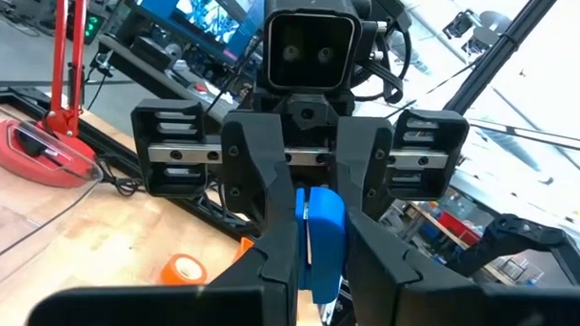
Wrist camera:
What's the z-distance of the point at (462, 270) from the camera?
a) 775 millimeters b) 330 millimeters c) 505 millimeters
a) 775 millimeters
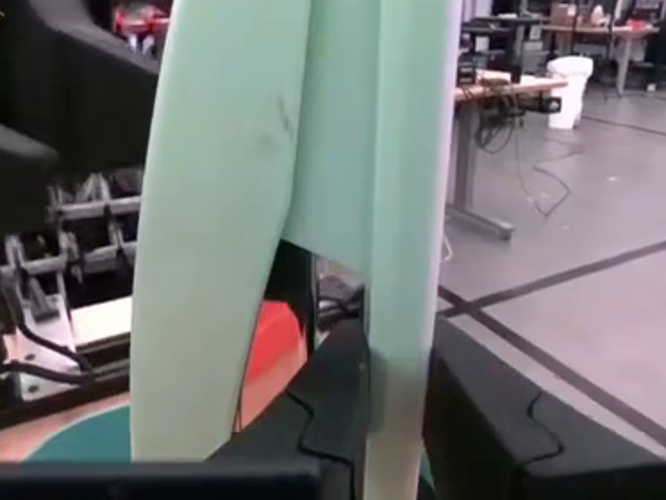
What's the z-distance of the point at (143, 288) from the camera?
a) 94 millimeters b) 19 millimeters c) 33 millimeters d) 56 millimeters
a) 94 millimeters
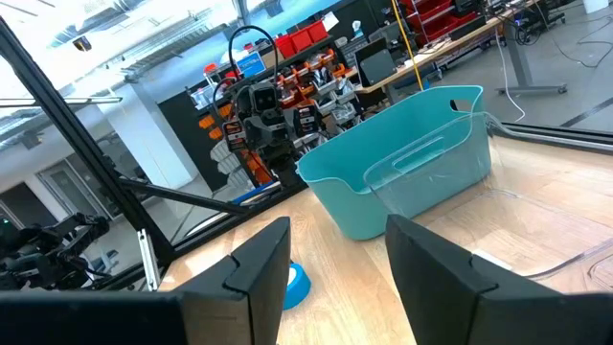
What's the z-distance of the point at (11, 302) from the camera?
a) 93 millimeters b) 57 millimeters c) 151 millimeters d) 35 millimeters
d) 35 millimeters
